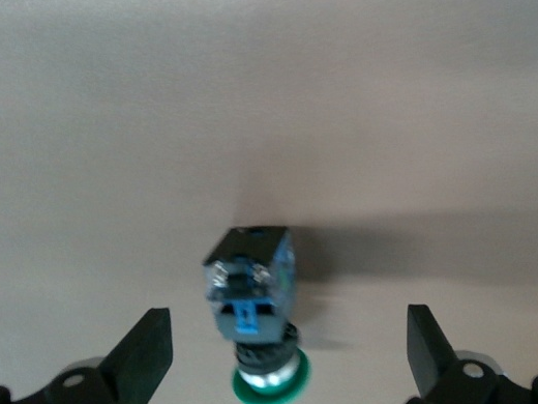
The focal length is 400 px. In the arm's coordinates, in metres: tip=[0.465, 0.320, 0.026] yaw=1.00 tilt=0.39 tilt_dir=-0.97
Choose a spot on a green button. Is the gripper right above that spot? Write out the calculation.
Green button: pixel (252, 311)
Going straight down, the gripper lands at: (292, 311)
Offset right in the picture ≈ -0.013 m
Offset up in the picture ≈ 0.008 m
Picture right, in the arm's axes = (cos(yaw), sin(yaw)) = (cos(1.00), sin(1.00)) = (0.540, 0.841)
Picture up, in the arm's axes = (-sin(yaw), cos(yaw)) = (-0.841, 0.540)
Move = offset right × picture right + offset up × picture up = -0.013 × (0.540, 0.841) + 0.008 × (-0.841, 0.540) = (-0.014, -0.007) m
New position = tip + move = (0.465, 0.320) + (-0.014, -0.007) = (0.451, 0.313) m
Distance to move = √((-0.014)² + (-0.007)²) = 0.016 m
Lined up (within 0.02 m)? 0.016 < 0.02, so yes
